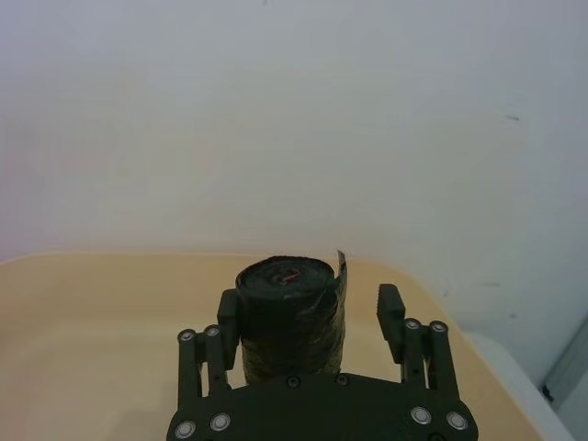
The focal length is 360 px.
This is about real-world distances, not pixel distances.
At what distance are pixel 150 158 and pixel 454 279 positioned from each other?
33.3 cm

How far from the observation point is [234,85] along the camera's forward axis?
28.6 centimetres

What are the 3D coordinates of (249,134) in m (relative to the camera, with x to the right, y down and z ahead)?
(-0.039, -0.073, 0.306)

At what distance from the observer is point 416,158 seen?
1.070 feet

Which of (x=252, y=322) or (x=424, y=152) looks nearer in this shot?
(x=252, y=322)

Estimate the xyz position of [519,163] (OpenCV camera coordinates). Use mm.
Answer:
(210, -53, 337)

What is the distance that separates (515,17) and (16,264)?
0.43 metres

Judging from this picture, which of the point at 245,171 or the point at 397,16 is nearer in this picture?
the point at 397,16

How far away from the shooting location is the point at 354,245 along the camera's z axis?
368mm

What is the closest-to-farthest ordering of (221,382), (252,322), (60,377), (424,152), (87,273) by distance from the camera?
(221,382) → (252,322) → (60,377) → (87,273) → (424,152)

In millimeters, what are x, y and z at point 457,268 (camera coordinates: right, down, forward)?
(175, 52, 389)

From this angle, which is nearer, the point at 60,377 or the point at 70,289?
the point at 60,377

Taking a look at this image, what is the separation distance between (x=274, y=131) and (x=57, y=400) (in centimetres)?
25.9

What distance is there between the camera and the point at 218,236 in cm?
34.7

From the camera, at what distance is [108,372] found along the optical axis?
0.914ft

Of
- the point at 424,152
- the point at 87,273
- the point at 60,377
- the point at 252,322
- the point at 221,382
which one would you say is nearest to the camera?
the point at 221,382

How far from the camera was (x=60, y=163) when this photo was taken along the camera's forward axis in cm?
29.4

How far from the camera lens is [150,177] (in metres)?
0.31

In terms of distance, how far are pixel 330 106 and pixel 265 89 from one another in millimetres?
55

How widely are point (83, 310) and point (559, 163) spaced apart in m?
0.45

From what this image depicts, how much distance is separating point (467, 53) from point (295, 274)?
243mm

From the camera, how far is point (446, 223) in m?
0.36

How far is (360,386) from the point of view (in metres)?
0.11
